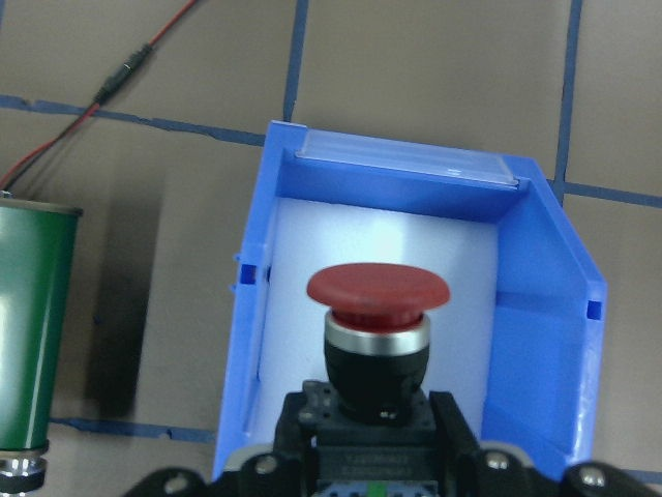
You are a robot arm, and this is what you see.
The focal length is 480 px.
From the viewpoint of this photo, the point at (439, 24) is 41.2 cm away.
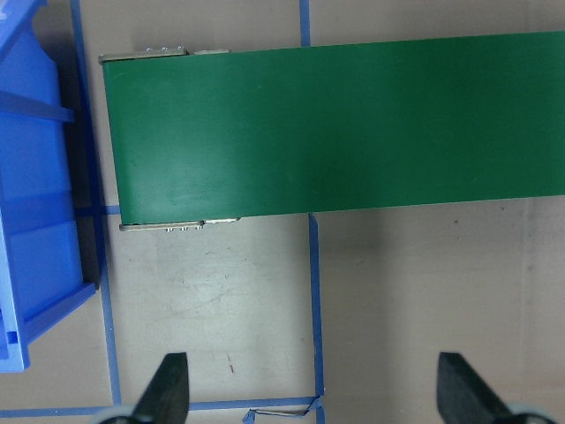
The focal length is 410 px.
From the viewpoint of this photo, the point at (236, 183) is 38.4 cm away.
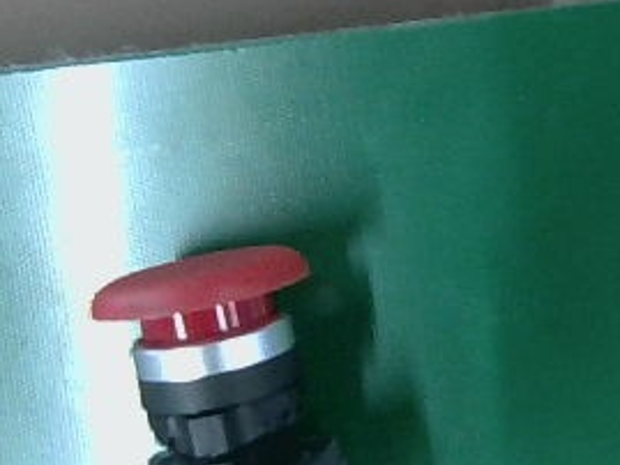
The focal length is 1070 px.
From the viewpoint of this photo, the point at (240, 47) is 21.2 cm away.
